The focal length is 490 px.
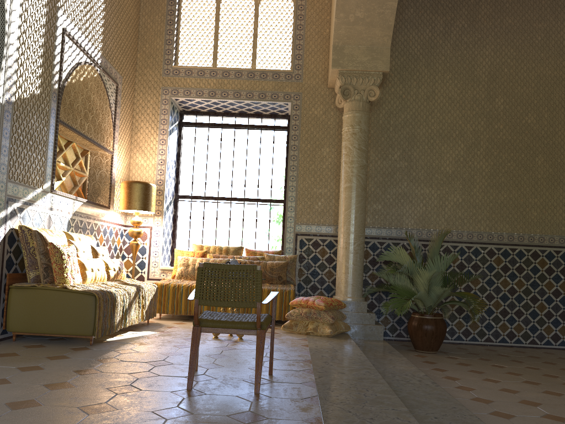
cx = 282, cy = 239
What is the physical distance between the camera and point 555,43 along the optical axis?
1124cm

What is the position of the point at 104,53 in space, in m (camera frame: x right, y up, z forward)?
(-3.48, 3.63, 9.54)

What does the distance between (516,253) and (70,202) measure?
9.36 meters

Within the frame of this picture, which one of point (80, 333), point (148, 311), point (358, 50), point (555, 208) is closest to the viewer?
point (80, 333)

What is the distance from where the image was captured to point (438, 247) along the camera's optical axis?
32.0 ft

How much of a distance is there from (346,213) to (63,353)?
6189 millimetres

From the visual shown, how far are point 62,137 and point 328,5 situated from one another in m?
6.77

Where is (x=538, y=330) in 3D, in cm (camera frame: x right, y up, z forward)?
(572, -204, 1092)

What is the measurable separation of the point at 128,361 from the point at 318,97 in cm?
777

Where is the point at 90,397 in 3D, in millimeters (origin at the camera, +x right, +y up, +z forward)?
(-1657, -1360, 4209)

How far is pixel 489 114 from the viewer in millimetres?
11193

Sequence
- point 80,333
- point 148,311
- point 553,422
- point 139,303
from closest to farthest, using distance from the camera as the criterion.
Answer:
point 553,422, point 80,333, point 139,303, point 148,311

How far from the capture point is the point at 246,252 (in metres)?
11.0

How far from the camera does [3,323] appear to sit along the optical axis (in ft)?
21.5

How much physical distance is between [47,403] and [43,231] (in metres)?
3.84

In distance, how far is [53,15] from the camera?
24.8 ft

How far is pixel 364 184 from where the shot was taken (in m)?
10.3

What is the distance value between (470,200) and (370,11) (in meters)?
4.64

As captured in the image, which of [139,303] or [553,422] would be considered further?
[139,303]

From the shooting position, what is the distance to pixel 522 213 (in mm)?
11055

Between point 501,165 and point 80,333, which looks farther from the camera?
point 501,165

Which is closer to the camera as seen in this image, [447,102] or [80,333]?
[80,333]

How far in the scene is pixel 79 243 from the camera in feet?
25.6
